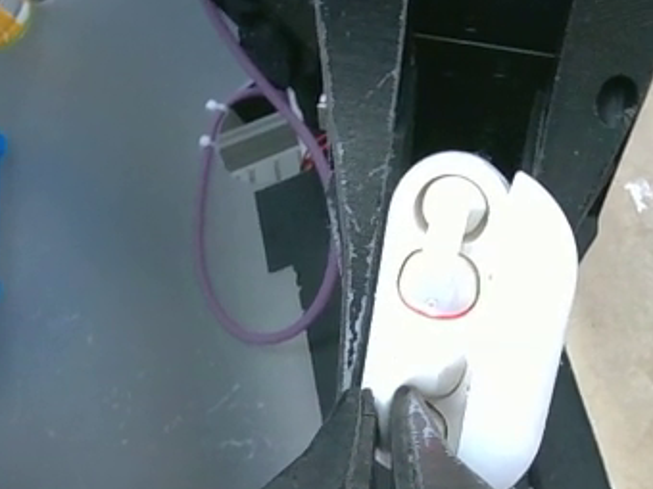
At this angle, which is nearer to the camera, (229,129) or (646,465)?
(646,465)

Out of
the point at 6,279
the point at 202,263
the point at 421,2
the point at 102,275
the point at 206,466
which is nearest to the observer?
the point at 421,2

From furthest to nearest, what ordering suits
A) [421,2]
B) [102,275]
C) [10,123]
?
[10,123] → [102,275] → [421,2]

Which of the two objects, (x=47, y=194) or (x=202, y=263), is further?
(x=47, y=194)

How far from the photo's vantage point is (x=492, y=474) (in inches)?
5.10

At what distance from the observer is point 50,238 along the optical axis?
607 mm

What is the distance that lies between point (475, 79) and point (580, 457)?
0.281 meters

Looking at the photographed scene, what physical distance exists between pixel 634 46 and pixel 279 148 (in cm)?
41.7

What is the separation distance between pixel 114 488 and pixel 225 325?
128 millimetres

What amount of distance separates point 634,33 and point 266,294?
15.17 inches

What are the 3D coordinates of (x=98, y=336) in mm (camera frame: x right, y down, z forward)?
(-161, 66, 548)

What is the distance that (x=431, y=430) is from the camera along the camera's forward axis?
114mm

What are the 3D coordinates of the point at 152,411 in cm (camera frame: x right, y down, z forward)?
(-11.4, 11.1, 50.3)

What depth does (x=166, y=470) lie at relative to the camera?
481 millimetres

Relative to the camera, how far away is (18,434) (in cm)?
54.2

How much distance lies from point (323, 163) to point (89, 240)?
0.202m

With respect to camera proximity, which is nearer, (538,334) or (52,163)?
(538,334)

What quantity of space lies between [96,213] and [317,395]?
0.247 m

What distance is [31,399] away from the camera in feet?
1.804

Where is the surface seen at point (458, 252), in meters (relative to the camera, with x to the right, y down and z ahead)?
(0.025, 0.002, 0.143)

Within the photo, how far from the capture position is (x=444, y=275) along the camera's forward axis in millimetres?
144

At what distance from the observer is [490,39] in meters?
0.169

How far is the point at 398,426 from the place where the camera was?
0.117m
